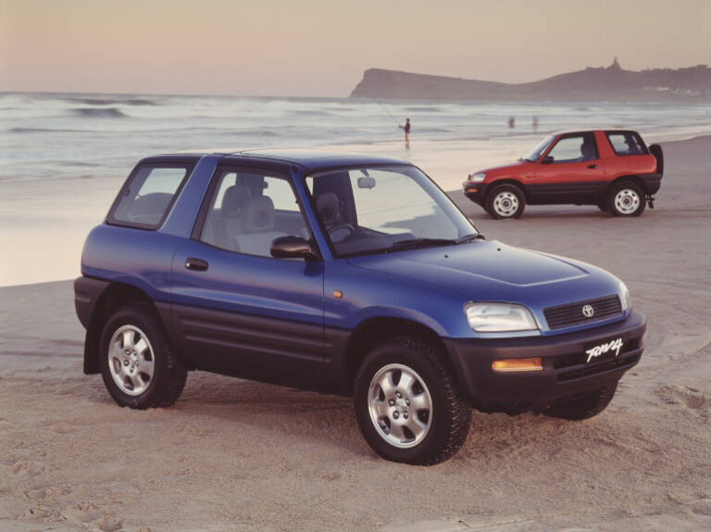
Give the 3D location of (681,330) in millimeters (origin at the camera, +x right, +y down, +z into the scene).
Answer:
(2921, 576, 9492)

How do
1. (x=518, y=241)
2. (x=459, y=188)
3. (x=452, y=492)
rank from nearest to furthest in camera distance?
(x=452, y=492)
(x=518, y=241)
(x=459, y=188)

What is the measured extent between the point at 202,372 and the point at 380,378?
2904 millimetres

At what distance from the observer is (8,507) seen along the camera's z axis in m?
5.29

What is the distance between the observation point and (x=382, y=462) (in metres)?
5.99

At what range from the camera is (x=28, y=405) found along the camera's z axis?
7.35 meters

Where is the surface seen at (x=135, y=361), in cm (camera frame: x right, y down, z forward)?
(-150, 65, 724)

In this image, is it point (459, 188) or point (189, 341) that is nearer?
point (189, 341)

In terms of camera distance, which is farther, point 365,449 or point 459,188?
point 459,188

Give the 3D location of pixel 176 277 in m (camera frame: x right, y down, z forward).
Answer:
(-1.17, 0.08, 6.90)

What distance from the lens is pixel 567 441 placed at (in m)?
6.41

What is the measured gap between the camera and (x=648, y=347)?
8.88 meters

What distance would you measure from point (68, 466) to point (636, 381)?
4121mm

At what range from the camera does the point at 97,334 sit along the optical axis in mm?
7566

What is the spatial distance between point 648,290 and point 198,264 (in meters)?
6.30

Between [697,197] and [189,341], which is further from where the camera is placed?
[697,197]

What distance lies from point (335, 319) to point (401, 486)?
1036mm

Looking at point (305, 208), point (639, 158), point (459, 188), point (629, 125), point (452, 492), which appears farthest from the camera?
point (629, 125)

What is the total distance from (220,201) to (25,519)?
2632 mm

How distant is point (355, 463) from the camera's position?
5.98 m

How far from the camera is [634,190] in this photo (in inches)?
763

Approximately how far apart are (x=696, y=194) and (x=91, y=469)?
1967 cm

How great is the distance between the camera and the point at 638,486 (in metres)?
5.54
